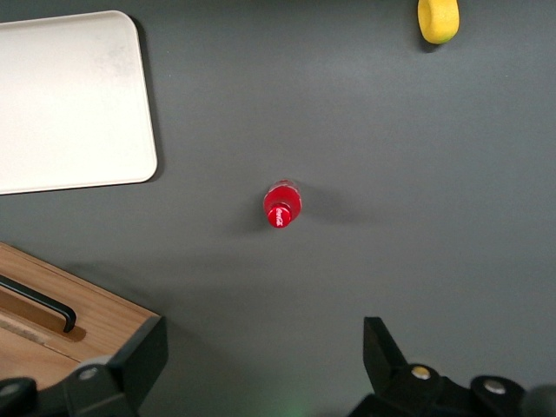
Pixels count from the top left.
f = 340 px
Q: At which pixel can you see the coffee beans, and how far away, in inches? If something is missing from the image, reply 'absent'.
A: absent
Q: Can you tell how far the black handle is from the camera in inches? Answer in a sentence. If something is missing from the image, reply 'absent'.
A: The black handle appears at a camera distance of 19.6 in.
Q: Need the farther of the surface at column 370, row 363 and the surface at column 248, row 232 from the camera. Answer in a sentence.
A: Ranking the surface at column 370, row 363 and the surface at column 248, row 232 by depth, the farther comes out as the surface at column 248, row 232.
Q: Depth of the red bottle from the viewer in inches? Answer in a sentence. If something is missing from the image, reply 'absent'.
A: The z-distance from the camera to the red bottle is 15.7 in.
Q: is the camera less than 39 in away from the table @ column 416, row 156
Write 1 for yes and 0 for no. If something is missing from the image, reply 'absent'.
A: 1
